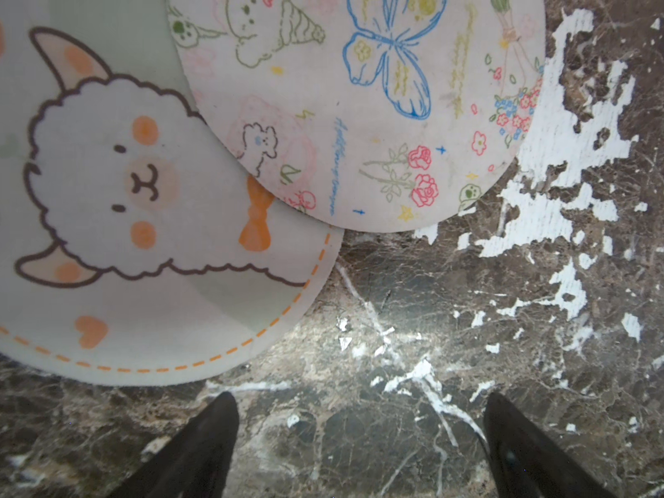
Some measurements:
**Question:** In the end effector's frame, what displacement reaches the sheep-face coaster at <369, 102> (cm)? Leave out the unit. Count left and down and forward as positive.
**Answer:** (-0.4, -8.6, 8.6)

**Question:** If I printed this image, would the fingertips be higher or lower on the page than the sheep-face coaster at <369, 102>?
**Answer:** lower

